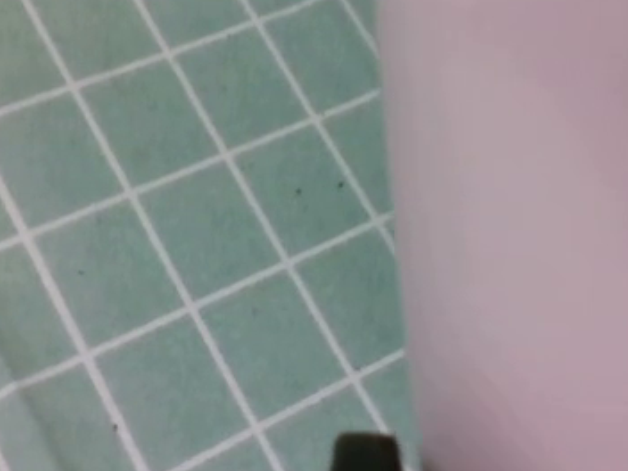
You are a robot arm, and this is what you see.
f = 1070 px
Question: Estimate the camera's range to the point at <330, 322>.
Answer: The camera is 39 centimeters from the point at <330, 322>.

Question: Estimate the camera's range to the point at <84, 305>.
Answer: The camera is 38 centimeters from the point at <84, 305>.

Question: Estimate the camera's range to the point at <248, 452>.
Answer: The camera is 37 centimeters from the point at <248, 452>.

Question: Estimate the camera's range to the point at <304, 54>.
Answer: The camera is 43 centimeters from the point at <304, 54>.

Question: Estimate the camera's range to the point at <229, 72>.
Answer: The camera is 42 centimeters from the point at <229, 72>.

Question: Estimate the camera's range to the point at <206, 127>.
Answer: The camera is 41 centimeters from the point at <206, 127>.

